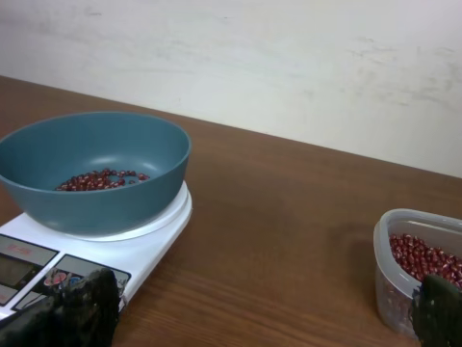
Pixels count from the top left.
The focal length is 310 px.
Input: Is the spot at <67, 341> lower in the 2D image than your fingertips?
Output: Yes.
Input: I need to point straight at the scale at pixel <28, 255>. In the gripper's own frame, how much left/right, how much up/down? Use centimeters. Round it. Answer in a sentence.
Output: The alignment correction needed for the scale at pixel <28, 255> in gripper coordinates is 22 centimeters to the left and 11 centimeters down.
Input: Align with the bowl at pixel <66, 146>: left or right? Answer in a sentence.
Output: To line up with the bowl at pixel <66, 146>, the gripper must shift left.
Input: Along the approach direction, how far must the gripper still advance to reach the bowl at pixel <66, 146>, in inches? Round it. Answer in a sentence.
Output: Along the tool axis, the bowl at pixel <66, 146> sits beyond the tool tip by 10 inches.
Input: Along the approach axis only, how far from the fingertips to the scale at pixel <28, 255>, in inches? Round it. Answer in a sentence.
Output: The forward distance from the fingertips along the tool axis to the scale at pixel <28, 255> is 6 inches.
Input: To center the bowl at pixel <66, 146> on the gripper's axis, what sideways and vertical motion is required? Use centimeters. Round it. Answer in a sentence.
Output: The in-plane displacement from the gripper axis to the bowl at pixel <66, 146> amounts to 23 centimeters to the left and 4 centimeters down.
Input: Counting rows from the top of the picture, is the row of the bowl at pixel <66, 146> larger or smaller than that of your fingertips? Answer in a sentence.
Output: The row number is smaller for the bowl at pixel <66, 146>.
